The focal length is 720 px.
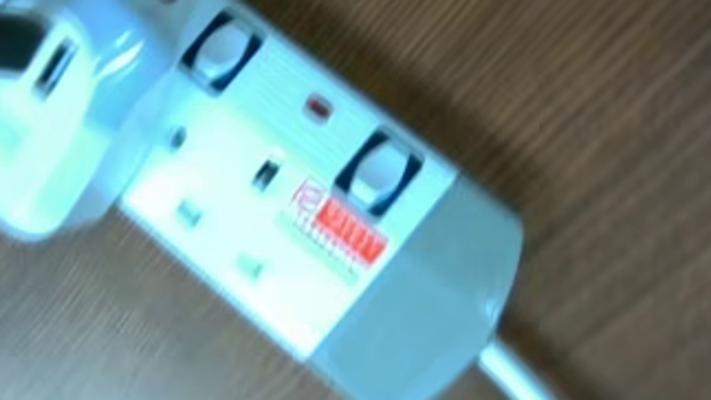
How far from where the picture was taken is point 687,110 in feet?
0.649

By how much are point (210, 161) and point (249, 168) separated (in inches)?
0.44

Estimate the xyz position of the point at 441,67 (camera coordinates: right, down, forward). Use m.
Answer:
(0.023, -0.038, 0.206)

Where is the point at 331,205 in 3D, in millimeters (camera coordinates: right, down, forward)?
(-7, 1, 189)

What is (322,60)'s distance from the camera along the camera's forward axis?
0.210 meters

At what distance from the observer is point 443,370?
7.53 inches

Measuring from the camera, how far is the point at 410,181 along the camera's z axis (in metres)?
0.190

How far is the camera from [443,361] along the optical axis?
0.191 meters

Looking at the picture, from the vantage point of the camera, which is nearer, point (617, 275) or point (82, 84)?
point (82, 84)

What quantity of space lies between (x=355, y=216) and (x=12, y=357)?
0.142 meters

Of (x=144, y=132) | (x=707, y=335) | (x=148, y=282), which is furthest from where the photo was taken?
(x=148, y=282)

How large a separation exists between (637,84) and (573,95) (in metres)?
0.016

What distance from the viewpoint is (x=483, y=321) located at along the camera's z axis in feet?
0.616

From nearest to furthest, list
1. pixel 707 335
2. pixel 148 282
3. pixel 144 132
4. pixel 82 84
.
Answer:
pixel 82 84 < pixel 144 132 < pixel 707 335 < pixel 148 282

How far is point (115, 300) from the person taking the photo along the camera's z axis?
0.231 m

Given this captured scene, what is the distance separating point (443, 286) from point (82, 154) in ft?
0.318

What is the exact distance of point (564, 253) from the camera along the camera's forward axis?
0.678 ft

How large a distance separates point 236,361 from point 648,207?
127 mm

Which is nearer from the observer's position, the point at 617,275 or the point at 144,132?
the point at 144,132

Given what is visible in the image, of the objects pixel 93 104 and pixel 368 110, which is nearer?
pixel 93 104

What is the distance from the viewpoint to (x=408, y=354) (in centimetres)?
19.2

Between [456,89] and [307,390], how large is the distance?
0.102 metres

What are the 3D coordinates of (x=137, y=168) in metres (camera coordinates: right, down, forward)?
(-0.060, -0.009, 0.191)
